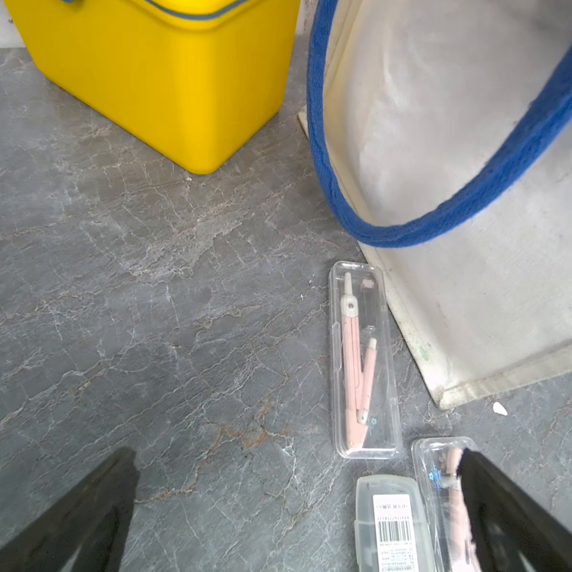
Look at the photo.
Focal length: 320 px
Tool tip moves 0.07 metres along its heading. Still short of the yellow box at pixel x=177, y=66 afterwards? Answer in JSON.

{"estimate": true}

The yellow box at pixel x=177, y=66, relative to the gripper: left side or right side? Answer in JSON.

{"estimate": "left"}

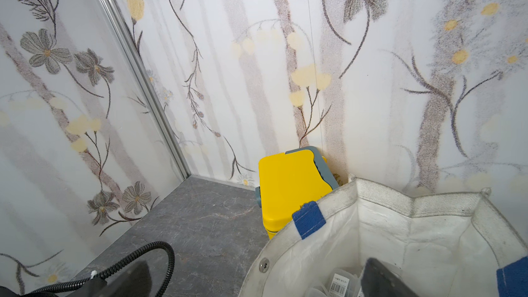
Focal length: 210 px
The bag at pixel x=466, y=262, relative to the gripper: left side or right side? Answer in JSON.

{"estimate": "right"}

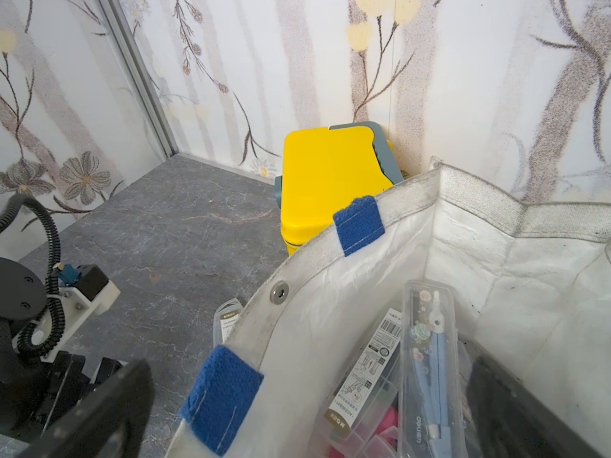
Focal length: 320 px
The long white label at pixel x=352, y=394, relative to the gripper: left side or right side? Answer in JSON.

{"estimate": "right"}

